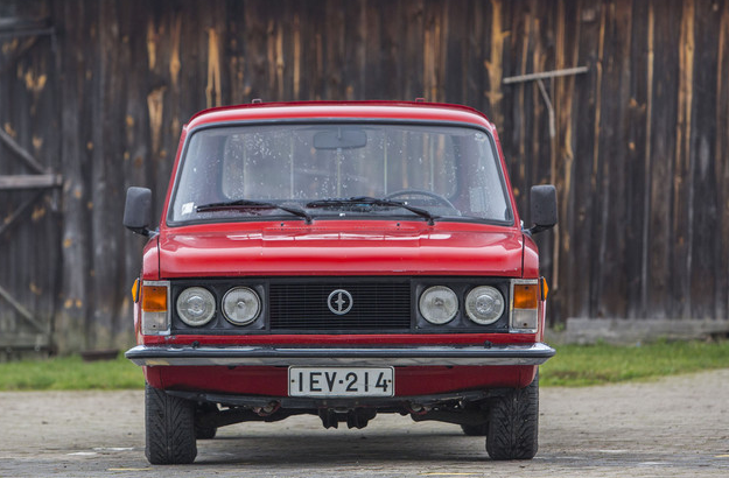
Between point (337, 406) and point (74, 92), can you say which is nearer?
point (337, 406)

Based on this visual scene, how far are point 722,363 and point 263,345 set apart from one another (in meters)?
14.2

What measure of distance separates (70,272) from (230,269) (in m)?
21.4

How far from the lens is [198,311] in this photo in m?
14.5

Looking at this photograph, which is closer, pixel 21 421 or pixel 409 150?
pixel 409 150

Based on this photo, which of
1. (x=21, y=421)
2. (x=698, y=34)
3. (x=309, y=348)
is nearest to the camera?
(x=309, y=348)

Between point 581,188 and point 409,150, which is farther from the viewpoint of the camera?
point 581,188

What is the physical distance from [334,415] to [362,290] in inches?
56.9

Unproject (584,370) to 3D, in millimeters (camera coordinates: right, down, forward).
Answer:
(2059, 1225, 27323)

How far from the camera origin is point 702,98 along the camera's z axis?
101 ft

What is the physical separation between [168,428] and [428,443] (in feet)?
11.1

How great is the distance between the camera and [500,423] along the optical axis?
15.2 meters

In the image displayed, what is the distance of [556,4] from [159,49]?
5.36 m

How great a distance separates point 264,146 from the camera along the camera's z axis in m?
16.5

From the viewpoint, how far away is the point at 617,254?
31.6m

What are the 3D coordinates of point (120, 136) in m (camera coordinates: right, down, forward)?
(-2.93, -1.23, 35.10)

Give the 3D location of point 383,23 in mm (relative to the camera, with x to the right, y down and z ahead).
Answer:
(212, -2448, 33240)

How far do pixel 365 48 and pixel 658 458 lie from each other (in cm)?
1845

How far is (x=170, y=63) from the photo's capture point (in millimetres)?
34690

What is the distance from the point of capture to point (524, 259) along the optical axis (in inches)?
574

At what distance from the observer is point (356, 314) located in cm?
1445

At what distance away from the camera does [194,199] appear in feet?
53.3

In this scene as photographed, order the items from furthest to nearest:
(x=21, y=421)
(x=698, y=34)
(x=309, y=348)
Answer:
(x=698, y=34), (x=21, y=421), (x=309, y=348)
